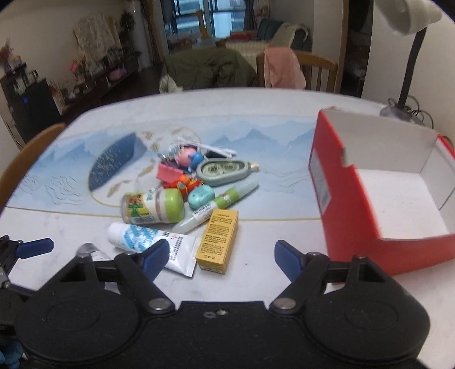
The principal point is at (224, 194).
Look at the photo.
how far is the green label from the camera along each axis (x forward, y left, z up)? give three numbers in inches. (11.4, -0.4, -0.1)
Please provide the camera-relative position of the white tube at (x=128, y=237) as an (x, y, z) triple in inches, using the convention x forward, y left, z up. (9.5, 4.6, -2.1)
